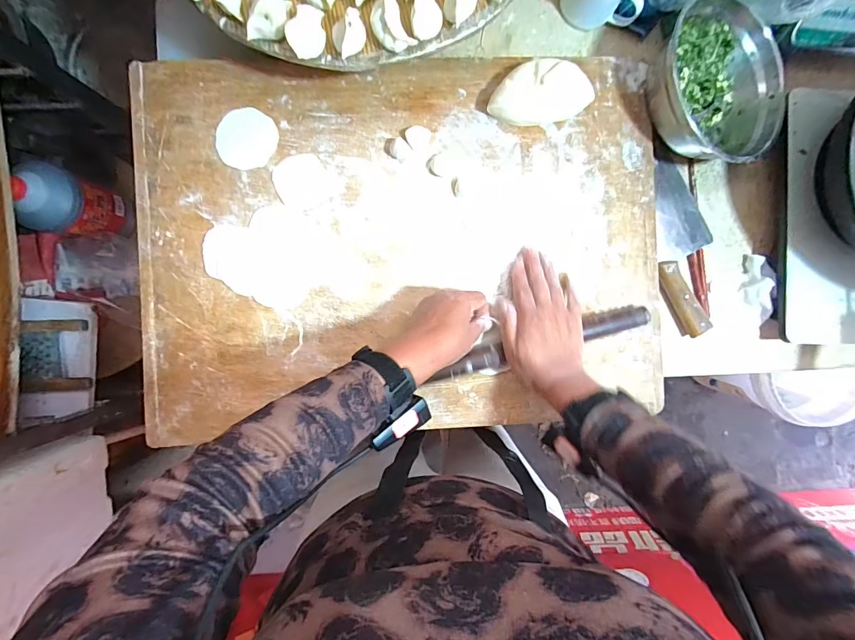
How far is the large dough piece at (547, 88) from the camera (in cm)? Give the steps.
Opposite edges: (490, 96), (595, 96)
Actual size ≈ 13.4 cm
Size in the image = 595 - 490 = 105 px
Focal length ≈ 390 px
Distance = focal length · actual size / size in the image = 390 · 13.4 / 105 = 49.8 cm
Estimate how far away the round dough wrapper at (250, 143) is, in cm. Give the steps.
Opposite edges: (215, 138), (279, 138)
Actual size ≈ 8.3 cm
Size in the image = 279 - 215 = 64 px
Distance = focal length · actual size / size in the image = 390 · 8.3 / 64 = 50.6 cm
